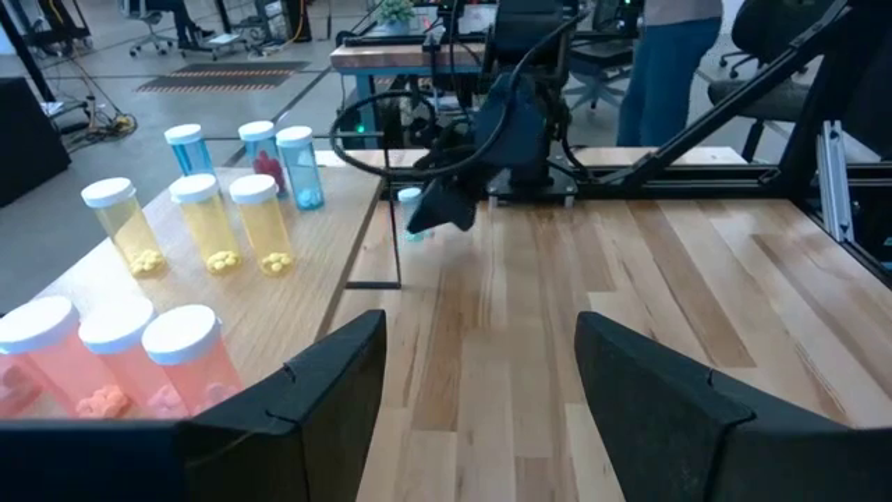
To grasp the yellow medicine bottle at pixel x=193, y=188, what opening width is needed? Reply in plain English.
It's about 2.4 cm across.

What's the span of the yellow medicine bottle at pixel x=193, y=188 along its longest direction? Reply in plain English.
I'd say 6.5 cm.

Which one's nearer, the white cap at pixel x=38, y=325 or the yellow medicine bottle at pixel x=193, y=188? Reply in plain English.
That's the white cap.

